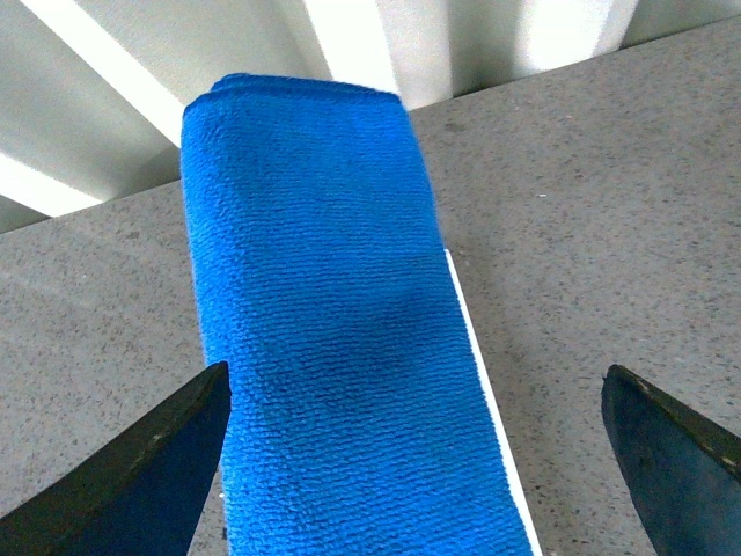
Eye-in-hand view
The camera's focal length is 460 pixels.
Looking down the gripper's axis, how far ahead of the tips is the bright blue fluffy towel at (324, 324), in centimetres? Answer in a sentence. Ignoring sideways offset, the bright blue fluffy towel at (324, 324) is ahead of the fingertips along the approach axis by 5.4 centimetres.
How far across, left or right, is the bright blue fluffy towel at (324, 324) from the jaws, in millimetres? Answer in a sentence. The side-to-side move that centers the gripper on the bright blue fluffy towel at (324, 324) is 24 millimetres to the left.
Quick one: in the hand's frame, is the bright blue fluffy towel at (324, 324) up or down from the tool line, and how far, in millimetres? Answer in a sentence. The TCP, moving up or down in the end effector's frame to center on the bright blue fluffy towel at (324, 324), needs to go 22 millimetres down.
